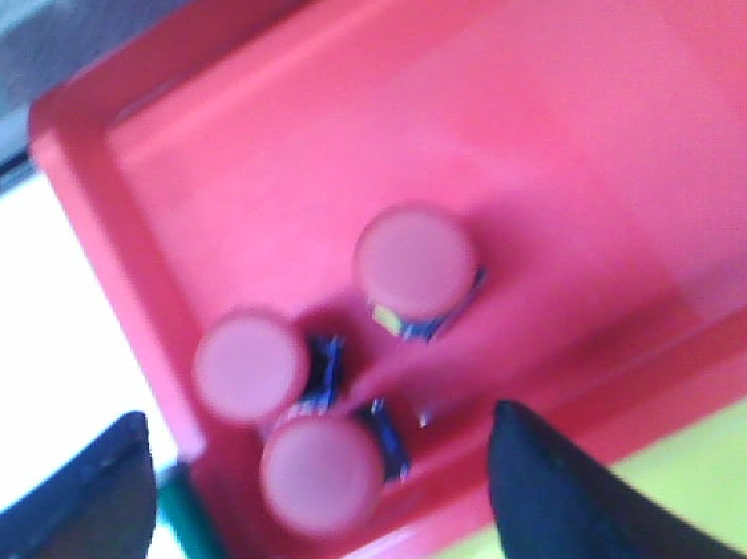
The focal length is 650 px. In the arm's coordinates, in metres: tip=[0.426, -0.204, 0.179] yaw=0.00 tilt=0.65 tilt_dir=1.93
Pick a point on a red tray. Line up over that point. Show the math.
Red tray: pixel (565, 110)
Spot straight below the gripper: (427, 443)
Error right in the image: about 0.067 m
Error up in the image: about 0.131 m
Image right, in the arm's axes = (cos(yaw), sin(yaw)) = (cos(0.00), sin(0.00)) = (1.000, 0.000)
Image up, in the arm's axes = (-sin(yaw), cos(yaw)) = (0.000, 1.000)
Move = error right * image right + error up * image up = 0.067 * (1.000, 0.000) + 0.131 * (0.000, 1.000) = (0.067, 0.131) m
Goal = tip + move = (0.426, -0.204) + (0.067, 0.131) = (0.493, -0.073) m
Length of the move = sqrt(0.067^2 + 0.131^2) = 0.147 m
Lined up before the move (within 0.02 m)? 0.147 >= 0.02, so no
